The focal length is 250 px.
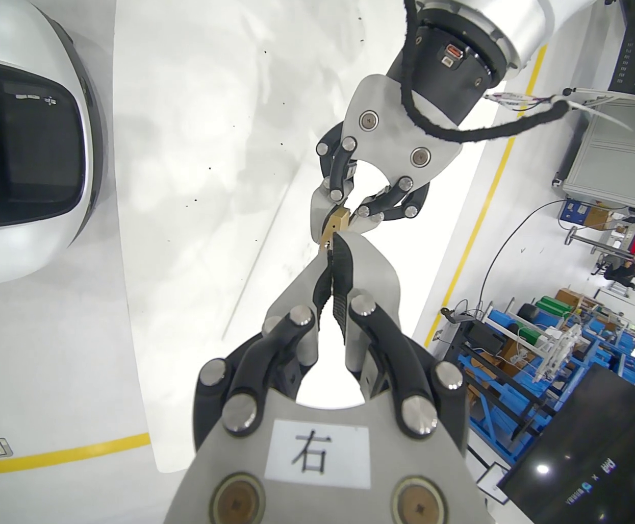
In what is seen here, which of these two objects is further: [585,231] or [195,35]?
[585,231]

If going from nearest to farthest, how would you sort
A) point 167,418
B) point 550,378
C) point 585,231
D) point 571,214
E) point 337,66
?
point 337,66 < point 167,418 < point 550,378 < point 571,214 < point 585,231

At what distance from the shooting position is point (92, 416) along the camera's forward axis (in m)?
1.176

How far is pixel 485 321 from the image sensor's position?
9.068ft

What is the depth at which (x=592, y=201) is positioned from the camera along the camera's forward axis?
244.0cm

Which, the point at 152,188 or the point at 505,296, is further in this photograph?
the point at 505,296

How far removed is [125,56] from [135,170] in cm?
10.5

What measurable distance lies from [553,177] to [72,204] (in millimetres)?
3668

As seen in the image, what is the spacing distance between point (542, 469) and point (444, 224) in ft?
7.861

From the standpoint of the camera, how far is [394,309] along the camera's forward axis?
9.2cm

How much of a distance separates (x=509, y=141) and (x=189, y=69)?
7.561 ft

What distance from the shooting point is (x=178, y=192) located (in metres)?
0.274

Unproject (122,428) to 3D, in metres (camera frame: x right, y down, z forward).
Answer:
(-1.060, 0.905, 1.281)

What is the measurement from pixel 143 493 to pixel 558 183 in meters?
4.553

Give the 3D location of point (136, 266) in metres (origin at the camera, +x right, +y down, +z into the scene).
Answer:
(-0.217, 0.005, 0.290)

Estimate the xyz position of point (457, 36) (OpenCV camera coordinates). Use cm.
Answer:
(7.1, -11.4, 10.8)

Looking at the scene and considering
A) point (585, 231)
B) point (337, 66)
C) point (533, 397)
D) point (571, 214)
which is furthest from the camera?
point (585, 231)

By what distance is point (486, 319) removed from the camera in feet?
9.196

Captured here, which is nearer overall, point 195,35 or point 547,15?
point 547,15

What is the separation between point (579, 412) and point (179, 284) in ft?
8.213

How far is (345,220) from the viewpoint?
168mm

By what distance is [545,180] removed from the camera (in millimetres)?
2271

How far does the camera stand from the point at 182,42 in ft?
0.699
